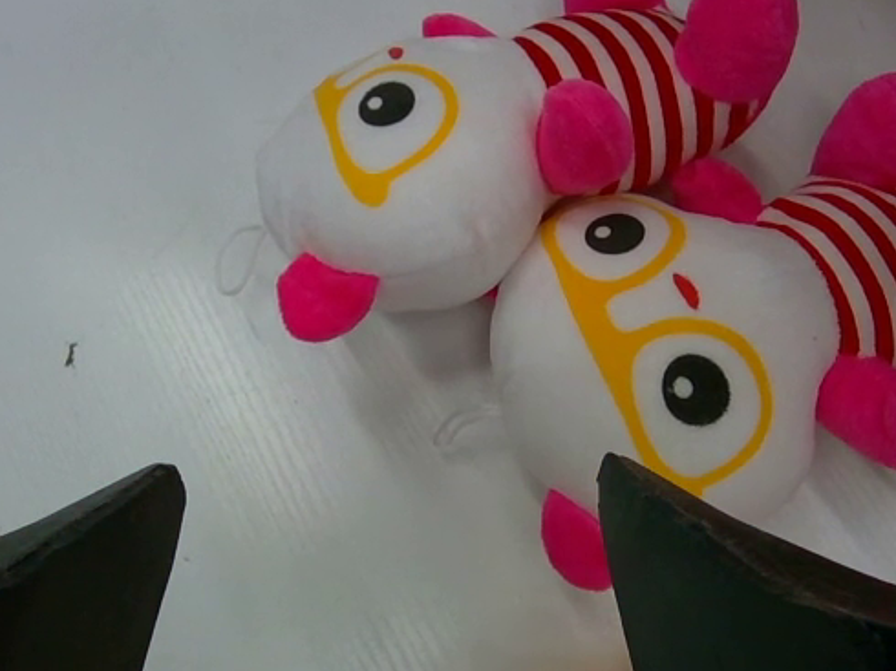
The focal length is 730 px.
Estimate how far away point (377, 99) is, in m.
0.243
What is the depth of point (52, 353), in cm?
35.2
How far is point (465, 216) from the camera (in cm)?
23.1
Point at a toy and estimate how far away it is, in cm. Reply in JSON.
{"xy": [736, 324], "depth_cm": 22.1}
